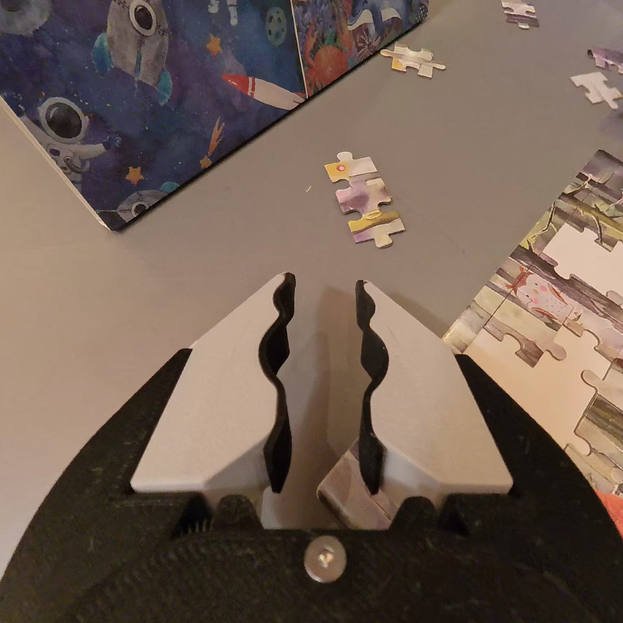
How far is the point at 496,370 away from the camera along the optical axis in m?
0.171

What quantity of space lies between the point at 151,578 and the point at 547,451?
71 mm

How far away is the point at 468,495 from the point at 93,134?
0.189 m

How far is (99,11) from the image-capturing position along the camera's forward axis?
0.466ft

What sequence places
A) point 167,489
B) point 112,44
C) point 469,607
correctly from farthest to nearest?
point 112,44 > point 167,489 > point 469,607

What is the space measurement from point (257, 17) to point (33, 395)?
21.0 cm

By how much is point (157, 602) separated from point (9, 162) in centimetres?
24.0

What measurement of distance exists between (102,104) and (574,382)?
0.254 metres

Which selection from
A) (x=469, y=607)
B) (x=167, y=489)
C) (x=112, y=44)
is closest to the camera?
(x=469, y=607)

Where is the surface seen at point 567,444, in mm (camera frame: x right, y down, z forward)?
(122, 63, 158)

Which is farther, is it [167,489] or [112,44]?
[112,44]

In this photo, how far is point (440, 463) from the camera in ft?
0.215

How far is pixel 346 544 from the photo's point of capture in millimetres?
51

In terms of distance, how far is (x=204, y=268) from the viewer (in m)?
0.184

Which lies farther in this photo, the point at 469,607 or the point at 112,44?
the point at 112,44

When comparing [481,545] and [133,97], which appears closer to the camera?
[481,545]

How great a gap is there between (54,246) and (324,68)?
195 millimetres

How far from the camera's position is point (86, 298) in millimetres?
173

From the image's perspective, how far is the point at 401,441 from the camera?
7.0cm

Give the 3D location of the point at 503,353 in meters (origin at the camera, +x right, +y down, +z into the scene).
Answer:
(0.100, 0.022, 0.175)

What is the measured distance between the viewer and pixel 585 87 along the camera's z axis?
27.4 centimetres

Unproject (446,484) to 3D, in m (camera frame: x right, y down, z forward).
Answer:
(0.025, 0.031, 0.062)

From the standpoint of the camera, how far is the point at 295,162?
0.218 m
